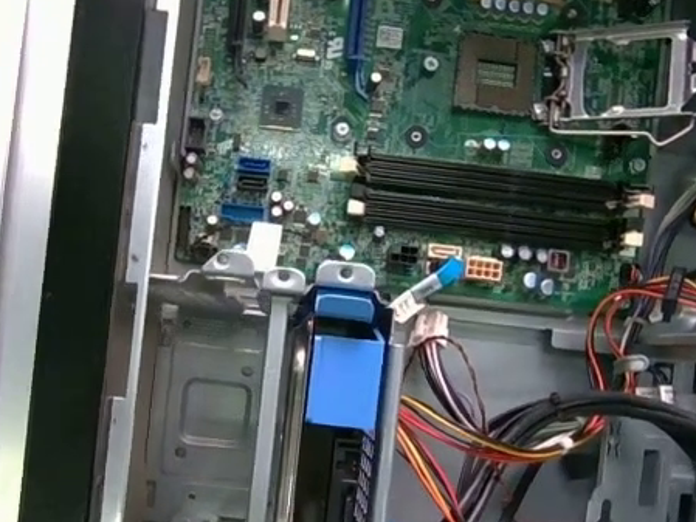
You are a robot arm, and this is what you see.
Operator: I'd like to know the width of the processor chip at x=495, y=75. (in cm) Format: JSON
Robot: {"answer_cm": 4.2}
Operator: How far from the camera would you say the processor chip at x=495, y=75 is, in cm? Format: JSON
Robot: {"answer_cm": 32.3}
